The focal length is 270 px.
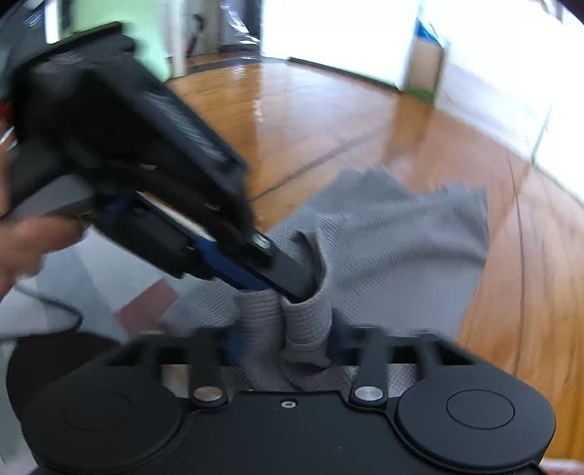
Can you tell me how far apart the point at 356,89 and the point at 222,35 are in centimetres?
177.9

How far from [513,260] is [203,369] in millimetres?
406

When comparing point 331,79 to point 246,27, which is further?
point 246,27

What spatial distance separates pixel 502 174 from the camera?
0.494m

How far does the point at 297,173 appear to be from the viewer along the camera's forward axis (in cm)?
36.0

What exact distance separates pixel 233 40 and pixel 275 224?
7.960ft

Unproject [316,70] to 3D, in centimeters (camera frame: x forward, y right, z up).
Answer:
(103.5, 14.9, 84.5)

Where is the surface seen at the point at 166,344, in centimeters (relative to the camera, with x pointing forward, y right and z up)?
(7.8, -3.7, -2.9)

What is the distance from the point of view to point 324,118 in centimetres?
53.3

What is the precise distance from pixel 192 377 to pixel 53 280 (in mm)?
266

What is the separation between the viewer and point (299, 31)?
1084 mm

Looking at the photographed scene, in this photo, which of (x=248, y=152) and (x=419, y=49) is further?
(x=419, y=49)

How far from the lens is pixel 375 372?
65 millimetres

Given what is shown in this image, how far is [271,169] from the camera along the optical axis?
363 millimetres

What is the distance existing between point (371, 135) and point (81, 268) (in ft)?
1.767

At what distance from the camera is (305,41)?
1.098 metres

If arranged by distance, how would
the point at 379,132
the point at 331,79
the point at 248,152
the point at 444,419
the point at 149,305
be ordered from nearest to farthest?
the point at 444,419 < the point at 149,305 < the point at 248,152 < the point at 379,132 < the point at 331,79

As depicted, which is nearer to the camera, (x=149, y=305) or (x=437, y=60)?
(x=149, y=305)

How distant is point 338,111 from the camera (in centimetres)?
58.8

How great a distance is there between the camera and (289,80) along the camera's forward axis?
823 millimetres

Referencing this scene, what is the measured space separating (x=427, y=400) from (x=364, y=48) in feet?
4.382

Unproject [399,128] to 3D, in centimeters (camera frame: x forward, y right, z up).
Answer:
(56.2, 27.8, 30.5)

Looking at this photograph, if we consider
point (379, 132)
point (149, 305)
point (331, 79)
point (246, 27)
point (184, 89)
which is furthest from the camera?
point (246, 27)
